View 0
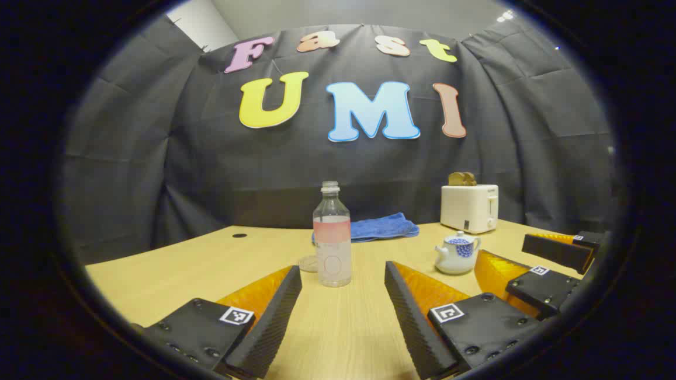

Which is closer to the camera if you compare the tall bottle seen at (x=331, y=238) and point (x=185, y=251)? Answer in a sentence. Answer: That would be the tall bottle seen at (x=331, y=238).
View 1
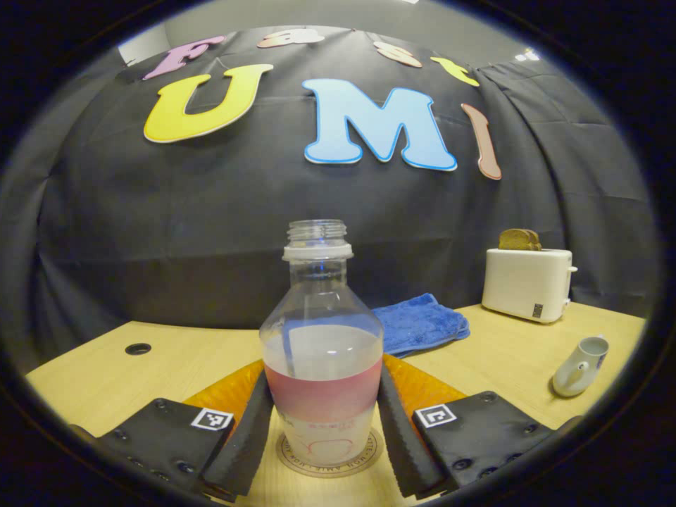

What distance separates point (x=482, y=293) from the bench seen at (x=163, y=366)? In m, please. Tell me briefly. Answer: 0.786m
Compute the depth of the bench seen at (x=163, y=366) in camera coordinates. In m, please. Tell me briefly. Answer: Somewhere near 0.238m.
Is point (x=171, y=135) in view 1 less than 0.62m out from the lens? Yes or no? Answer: yes
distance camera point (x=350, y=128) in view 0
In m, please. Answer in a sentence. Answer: It's roughly 0.723m from the lens.
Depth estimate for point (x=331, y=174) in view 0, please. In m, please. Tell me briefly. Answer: Maybe 0.735m.
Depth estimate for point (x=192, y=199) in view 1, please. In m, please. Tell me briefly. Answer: 0.381m from the camera.
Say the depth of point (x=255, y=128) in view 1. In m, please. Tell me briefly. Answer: Close to 0.409m.
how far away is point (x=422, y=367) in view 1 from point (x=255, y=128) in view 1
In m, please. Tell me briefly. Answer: Around 0.612m.
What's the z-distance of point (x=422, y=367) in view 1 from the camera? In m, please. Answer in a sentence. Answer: That's 0.282m.
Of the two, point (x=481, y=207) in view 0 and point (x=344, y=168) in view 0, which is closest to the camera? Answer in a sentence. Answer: I'd say point (x=481, y=207) in view 0.
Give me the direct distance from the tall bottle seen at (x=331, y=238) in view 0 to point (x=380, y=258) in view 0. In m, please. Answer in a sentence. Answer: My estimate is 0.204m.
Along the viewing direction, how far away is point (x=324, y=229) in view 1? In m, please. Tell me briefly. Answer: Looks like 0.097m.
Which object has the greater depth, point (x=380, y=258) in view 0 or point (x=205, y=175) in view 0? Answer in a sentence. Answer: The farther one is point (x=205, y=175) in view 0.
